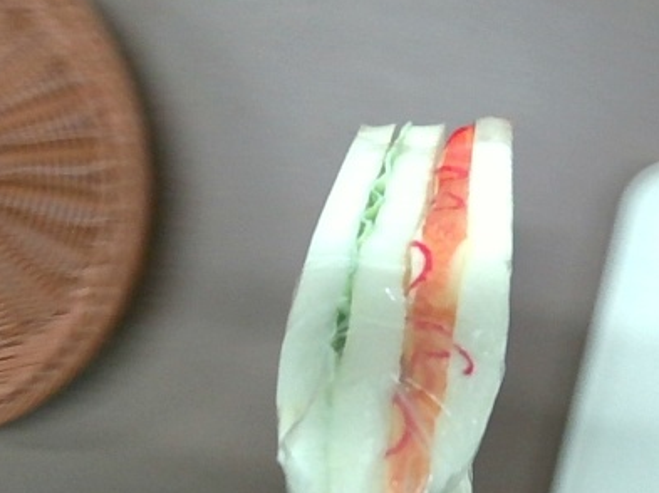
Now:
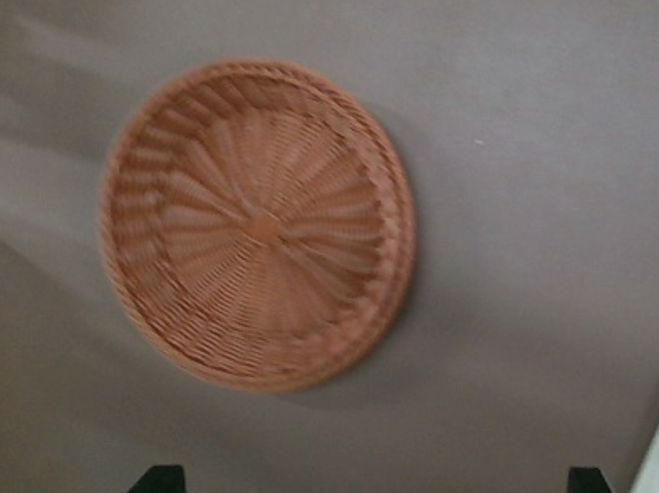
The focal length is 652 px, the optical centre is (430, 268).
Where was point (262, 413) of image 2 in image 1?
out of view
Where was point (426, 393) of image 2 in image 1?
[227, 397]
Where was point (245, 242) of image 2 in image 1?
out of view
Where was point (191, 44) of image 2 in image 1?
out of view
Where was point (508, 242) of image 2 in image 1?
[312, 146]
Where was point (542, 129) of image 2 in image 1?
out of view
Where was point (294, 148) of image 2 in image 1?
out of view
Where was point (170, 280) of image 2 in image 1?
out of view
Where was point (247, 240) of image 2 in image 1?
out of view
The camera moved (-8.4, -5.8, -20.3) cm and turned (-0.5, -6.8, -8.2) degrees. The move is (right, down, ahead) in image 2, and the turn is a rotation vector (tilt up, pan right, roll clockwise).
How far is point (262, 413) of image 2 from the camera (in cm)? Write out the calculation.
Match in image 1: out of view, so can't triangulate
Depth ≈ 65.0 cm
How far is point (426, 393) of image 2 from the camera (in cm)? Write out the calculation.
Match in image 1: (227, 397)
Lens distortion: small
Corrected for the turn = (227, 397) rotated by (0.5, 6.8, 8.2) degrees = (294, 363)
Disparity in x = 294 − 426 = -132 px
Pixels from centre = 294 − 430 = -136 px
Depth = (focal length × move right − pixels from centre × move ahead) / disparity = (652 × (-8.4) − (-136) × (-20.3)) / (-132) = (-5476.8 − 2760.8) / (-132) = -8237.6 / (-132) = 62.4 cm
